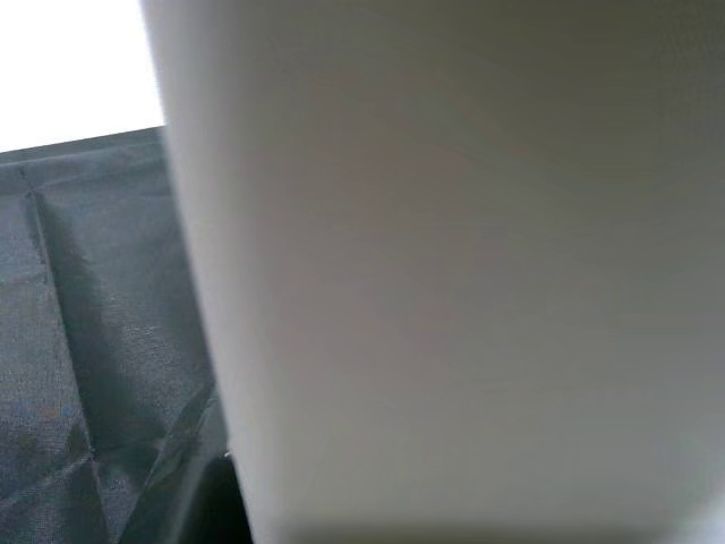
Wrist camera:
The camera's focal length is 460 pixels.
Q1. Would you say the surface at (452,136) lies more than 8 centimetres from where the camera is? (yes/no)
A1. No

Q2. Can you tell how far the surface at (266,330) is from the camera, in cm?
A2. About 6 centimetres

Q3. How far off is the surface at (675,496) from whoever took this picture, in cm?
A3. About 6 centimetres

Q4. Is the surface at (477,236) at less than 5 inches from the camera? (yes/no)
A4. Yes

